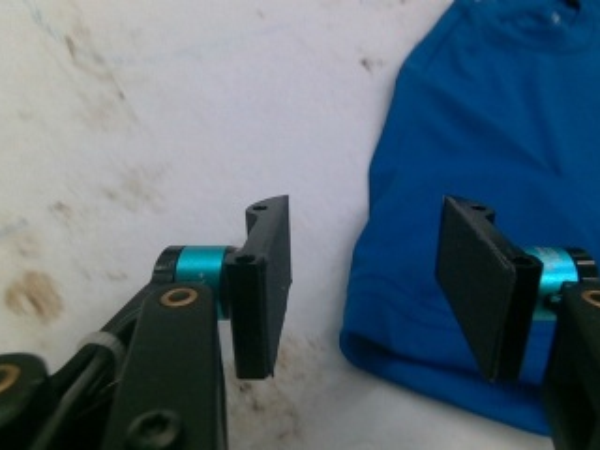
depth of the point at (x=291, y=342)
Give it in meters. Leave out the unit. 0.121
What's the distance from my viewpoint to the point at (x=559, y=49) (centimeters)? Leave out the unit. 24.6
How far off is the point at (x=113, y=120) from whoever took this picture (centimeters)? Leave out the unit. 15.2
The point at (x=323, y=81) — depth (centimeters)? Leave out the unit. 18.8
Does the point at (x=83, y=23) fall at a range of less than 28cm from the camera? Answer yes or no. Yes
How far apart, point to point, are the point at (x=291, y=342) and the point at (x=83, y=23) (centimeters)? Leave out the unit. 15.9
